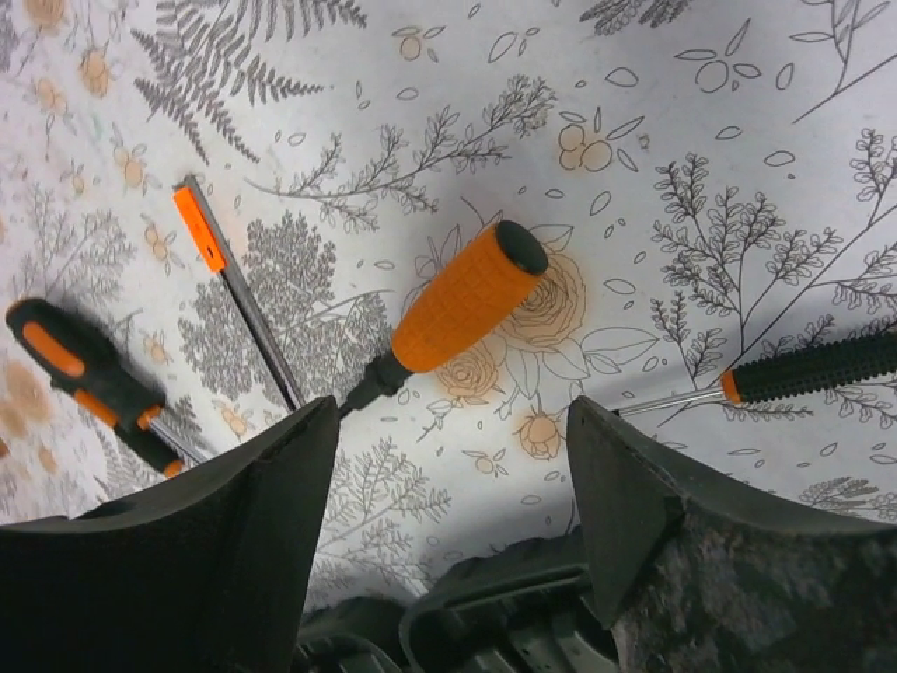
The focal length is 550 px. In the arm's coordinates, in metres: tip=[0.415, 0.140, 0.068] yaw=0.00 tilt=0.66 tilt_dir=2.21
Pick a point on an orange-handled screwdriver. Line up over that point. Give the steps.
Orange-handled screwdriver: at (464, 297)
Where the gripper would land: (522, 340)
Error right in the image ≈ -0.011 m
Error up in the image ≈ 0.021 m
Image right, in the arm's axes = (cos(yaw), sin(yaw)) = (cos(0.00), sin(0.00)) = (1.000, 0.000)
Image up, in the arm's axes = (-sin(yaw), cos(yaw)) = (0.000, 1.000)
Move = error right × image right + error up × image up = -0.011 × (1.000, 0.000) + 0.021 × (0.000, 1.000) = (-0.011, 0.021) m
New position = tip + move = (0.415, 0.140) + (-0.011, 0.021) = (0.404, 0.161) m
Distance to move = √((-0.011)² + 0.021²) = 0.024 m
Lined up before the move (within 0.02 m)? 0.024 ≥ 0.02, so no
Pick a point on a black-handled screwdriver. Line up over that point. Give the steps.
Black-handled screwdriver: at (819, 368)
Where the gripper would land: (522, 340)
Error right in the image ≈ 0.091 m
Error up in the image ≈ 0.008 m (as if seen from straight overhead; perspective puts the point's pixel below the landing spot)
Image right, in the arm's axes = (cos(yaw), sin(yaw)) = (cos(0.00), sin(0.00)) = (1.000, 0.000)
Image up, in the arm's axes = (-sin(yaw), cos(yaw)) = (0.000, 1.000)
Move = error right × image right + error up × image up = 0.091 × (1.000, 0.000) + 0.008 × (0.000, 1.000) = (0.091, 0.008) m
New position = tip + move = (0.415, 0.140) + (0.091, 0.008) = (0.506, 0.148) m
Distance to move = √(0.091² + 0.008²) = 0.091 m
Lined up before the move (within 0.02 m)? 0.091 ≥ 0.02, so no
